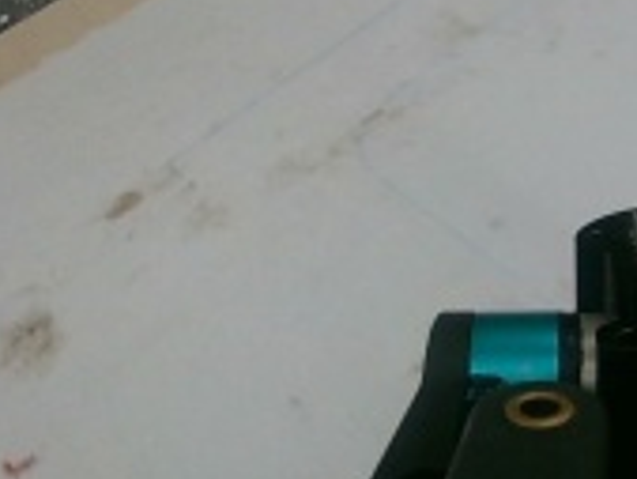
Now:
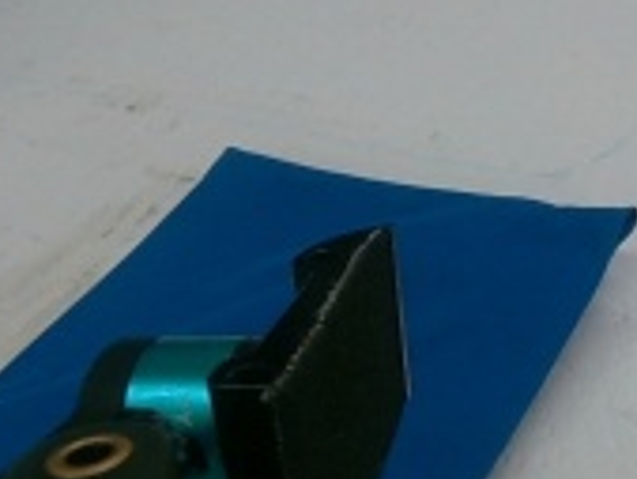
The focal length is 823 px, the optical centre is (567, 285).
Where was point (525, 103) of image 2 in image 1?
out of view
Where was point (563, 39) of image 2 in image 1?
out of view
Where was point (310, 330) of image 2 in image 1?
on the gripper
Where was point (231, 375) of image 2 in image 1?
on the gripper
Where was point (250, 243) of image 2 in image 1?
out of view
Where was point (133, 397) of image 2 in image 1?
on the gripper
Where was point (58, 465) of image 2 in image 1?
on the gripper
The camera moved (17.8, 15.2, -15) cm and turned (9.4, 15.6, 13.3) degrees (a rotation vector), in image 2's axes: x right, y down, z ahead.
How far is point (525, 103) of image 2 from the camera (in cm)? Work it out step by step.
Same point in image 1: out of view, so can't triangulate
Depth ≈ 33.4 cm
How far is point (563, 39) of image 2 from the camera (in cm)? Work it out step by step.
Same point in image 1: out of view, so can't triangulate
Depth ≈ 36.4 cm
